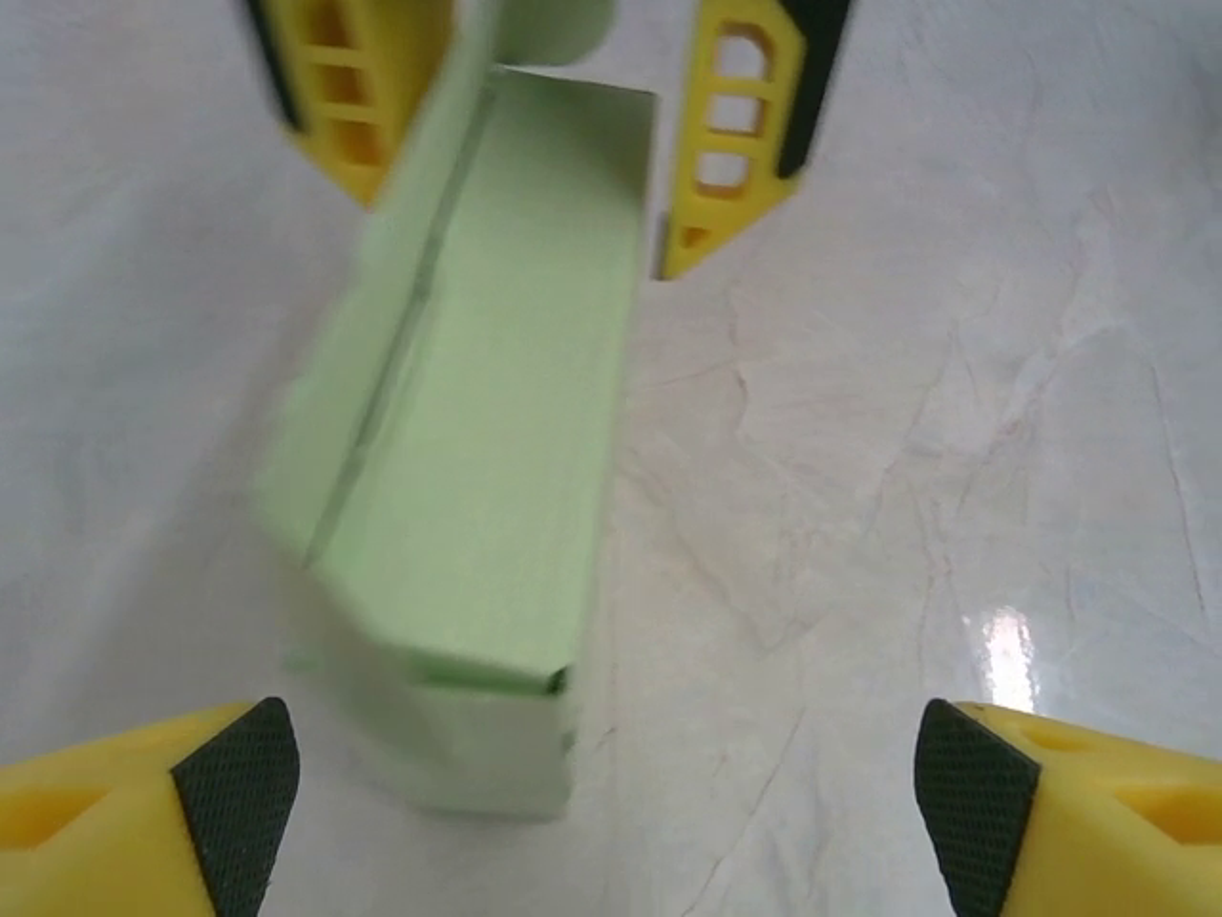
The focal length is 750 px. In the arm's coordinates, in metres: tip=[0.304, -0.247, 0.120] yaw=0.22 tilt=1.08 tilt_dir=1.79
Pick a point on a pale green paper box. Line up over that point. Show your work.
Pale green paper box: at (434, 482)
Spot straight below the gripper: (610, 865)
Gap right in the image ≈ -0.025 m
Gap up in the image ≈ 0.038 m
Image right, in the arm's axes = (cos(yaw), sin(yaw)) = (cos(0.22), sin(0.22)) = (0.976, 0.218)
Image up, in the arm's axes = (-sin(yaw), cos(yaw)) = (-0.218, 0.976)
Move = gap right * image right + gap up * image up = -0.025 * (0.976, 0.218) + 0.038 * (-0.218, 0.976) = (-0.033, 0.032) m
Target = tip + move = (0.304, -0.247) + (-0.033, 0.032) = (0.271, -0.215) m
Distance to move = sqrt((-0.033)^2 + 0.032^2) = 0.046 m
Already lined up (within 0.02 m)? 0.046 >= 0.02, so no
